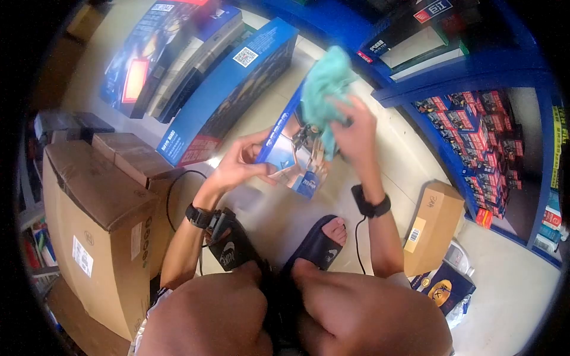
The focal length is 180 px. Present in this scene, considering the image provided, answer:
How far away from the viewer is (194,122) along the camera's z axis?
10.71 inches

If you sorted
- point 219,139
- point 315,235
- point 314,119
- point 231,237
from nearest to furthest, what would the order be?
point 314,119
point 219,139
point 231,237
point 315,235

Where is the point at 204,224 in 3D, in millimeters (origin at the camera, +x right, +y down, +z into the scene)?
(-175, 76, 315)

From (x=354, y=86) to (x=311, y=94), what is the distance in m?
0.24

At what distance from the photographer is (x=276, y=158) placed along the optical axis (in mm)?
321

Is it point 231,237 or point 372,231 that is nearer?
point 372,231

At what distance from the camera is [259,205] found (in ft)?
1.67

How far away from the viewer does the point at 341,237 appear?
1.713 ft

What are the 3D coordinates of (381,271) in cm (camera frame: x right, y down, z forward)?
(19.7, 19.7, 34.8)

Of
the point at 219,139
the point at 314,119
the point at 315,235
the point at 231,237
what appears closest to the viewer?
the point at 314,119

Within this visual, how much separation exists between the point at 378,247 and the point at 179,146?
1.453ft

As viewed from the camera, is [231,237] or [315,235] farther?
[315,235]

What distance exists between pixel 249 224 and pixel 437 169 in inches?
29.33

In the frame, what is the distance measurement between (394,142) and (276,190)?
0.41 metres

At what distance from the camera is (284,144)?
12.70 inches

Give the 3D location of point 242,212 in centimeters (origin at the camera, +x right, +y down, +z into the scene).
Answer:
(-15.1, 7.9, 51.0)

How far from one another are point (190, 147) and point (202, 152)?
8.8 cm

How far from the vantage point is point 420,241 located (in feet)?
1.80

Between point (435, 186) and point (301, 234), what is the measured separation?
0.52 meters

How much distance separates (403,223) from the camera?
59.9cm

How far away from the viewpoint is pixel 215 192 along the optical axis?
12.07 inches

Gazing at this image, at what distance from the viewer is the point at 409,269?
0.57m
